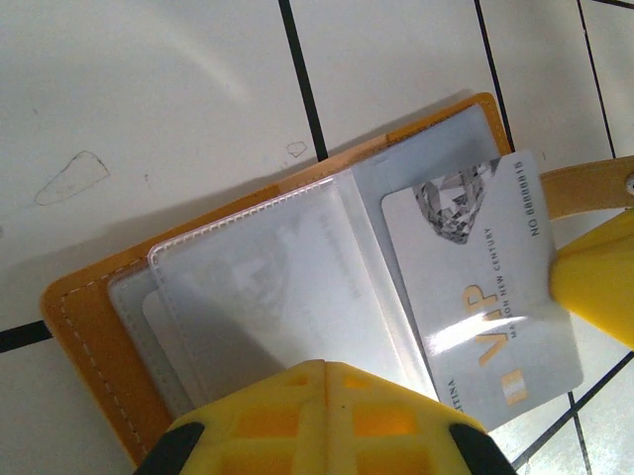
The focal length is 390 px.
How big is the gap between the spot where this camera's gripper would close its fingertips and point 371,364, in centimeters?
2.0

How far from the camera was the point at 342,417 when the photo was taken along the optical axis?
2.62 inches

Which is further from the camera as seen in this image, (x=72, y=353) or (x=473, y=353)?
(x=473, y=353)

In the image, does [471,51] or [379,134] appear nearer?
[379,134]

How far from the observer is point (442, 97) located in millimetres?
149

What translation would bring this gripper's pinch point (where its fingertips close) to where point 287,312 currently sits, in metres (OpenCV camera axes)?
(-0.008, -0.016, 0.003)

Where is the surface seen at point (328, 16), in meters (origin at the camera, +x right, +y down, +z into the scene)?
(0.004, -0.071, 0.124)

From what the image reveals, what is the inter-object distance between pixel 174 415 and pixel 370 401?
4.3 centimetres

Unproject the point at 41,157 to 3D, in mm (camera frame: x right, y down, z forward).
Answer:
(-57, -17, 80)

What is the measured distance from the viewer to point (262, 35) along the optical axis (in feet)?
0.36

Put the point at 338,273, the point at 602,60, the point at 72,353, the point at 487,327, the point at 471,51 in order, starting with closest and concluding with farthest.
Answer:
the point at 72,353
the point at 338,273
the point at 487,327
the point at 471,51
the point at 602,60

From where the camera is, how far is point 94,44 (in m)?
0.09

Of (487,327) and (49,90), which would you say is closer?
(49,90)

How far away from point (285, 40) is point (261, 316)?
0.263ft

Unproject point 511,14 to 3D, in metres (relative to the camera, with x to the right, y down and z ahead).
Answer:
(0.092, -0.106, 0.181)

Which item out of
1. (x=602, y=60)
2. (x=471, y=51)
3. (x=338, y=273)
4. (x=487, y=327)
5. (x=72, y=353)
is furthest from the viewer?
(x=602, y=60)

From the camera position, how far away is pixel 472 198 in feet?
0.40

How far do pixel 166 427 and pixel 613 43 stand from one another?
0.31 meters

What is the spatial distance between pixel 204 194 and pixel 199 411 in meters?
0.05

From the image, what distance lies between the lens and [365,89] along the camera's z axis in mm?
129

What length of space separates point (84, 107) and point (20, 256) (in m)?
0.04

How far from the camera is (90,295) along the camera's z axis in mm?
79

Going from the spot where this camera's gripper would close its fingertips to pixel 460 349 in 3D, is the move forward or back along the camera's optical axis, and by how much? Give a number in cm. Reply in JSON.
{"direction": "forward", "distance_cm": 2.9}

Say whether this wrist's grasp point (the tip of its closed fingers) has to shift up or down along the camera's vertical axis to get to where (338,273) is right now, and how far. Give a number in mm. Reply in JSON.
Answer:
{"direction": "up", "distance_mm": 25}

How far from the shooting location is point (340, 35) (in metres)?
0.13

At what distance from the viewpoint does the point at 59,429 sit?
0.253ft

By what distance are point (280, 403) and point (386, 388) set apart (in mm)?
21
